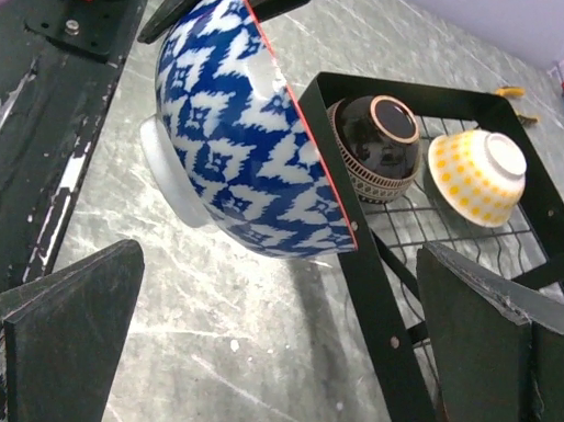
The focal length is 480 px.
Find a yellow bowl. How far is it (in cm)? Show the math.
Location: (477, 163)
Edge pixels: (429, 167), (524, 187)
Apparent size = √((524 - 429)² + (187 - 167)²) = 97 px
Real size ≈ 10.0 cm
Distance = focal length × real size / apparent size = 480 × 10.0 / 97 = 49.5 cm
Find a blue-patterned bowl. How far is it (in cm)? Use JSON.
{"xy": [232, 120], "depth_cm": 14.0}
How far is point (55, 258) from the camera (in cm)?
32.2
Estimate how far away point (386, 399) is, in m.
0.360
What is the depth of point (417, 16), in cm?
75.2
